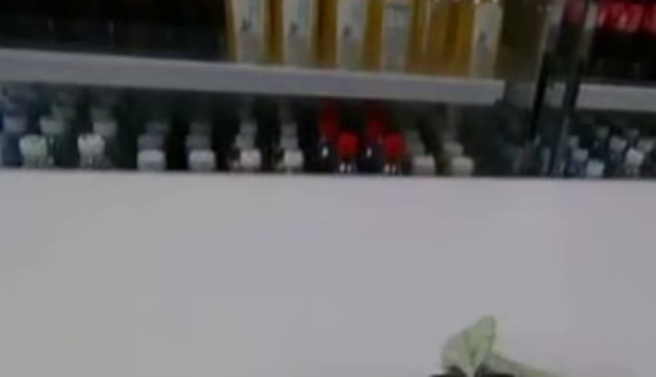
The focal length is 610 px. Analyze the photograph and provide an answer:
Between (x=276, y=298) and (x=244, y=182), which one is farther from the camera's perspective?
(x=244, y=182)

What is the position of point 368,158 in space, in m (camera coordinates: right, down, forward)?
(0.071, -0.050, 1.031)

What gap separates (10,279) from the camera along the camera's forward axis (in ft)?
1.061

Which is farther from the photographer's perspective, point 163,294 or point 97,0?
point 97,0

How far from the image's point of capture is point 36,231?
1.195 ft

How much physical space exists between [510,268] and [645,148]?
949mm

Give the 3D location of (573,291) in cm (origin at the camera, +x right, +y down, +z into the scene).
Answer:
(14.4, 6.0, 33.7)

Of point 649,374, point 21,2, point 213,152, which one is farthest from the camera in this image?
point 213,152

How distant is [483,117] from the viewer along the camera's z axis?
3.544 ft

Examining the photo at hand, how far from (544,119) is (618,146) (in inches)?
11.72

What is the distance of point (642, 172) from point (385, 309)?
1.001 meters

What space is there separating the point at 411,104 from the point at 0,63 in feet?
2.136

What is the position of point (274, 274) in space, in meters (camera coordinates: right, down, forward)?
(-0.028, 0.047, 0.338)

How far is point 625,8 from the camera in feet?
3.180

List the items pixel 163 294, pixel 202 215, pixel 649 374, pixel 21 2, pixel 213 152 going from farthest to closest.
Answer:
1. pixel 213 152
2. pixel 21 2
3. pixel 202 215
4. pixel 163 294
5. pixel 649 374

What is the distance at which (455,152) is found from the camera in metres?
1.080

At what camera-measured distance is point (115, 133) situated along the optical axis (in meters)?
1.037

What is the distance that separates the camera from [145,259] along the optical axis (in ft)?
1.132

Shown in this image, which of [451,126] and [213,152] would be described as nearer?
[213,152]

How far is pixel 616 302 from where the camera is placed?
1.079 ft

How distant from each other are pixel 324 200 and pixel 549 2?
0.610m

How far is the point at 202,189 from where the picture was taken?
16.51 inches

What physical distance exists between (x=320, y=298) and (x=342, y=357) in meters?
0.046
